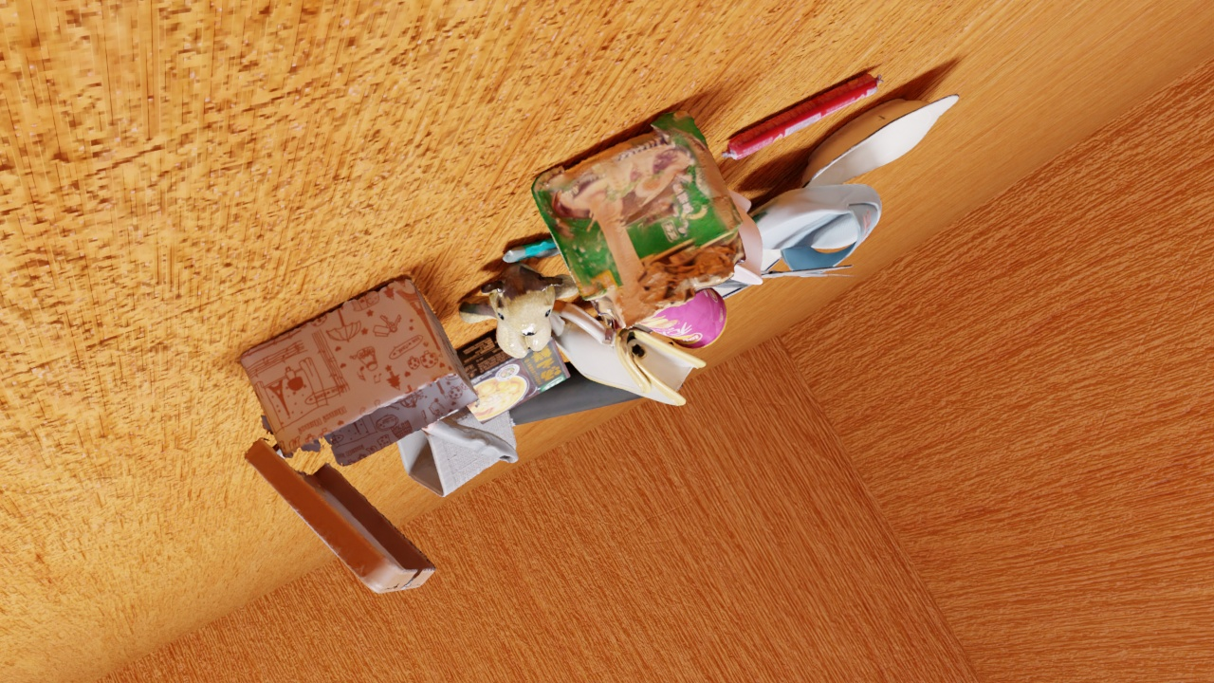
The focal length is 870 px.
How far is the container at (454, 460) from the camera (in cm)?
103.0
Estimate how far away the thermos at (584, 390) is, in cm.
108.9
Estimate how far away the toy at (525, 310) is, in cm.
74.0
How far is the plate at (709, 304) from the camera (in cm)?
99.3
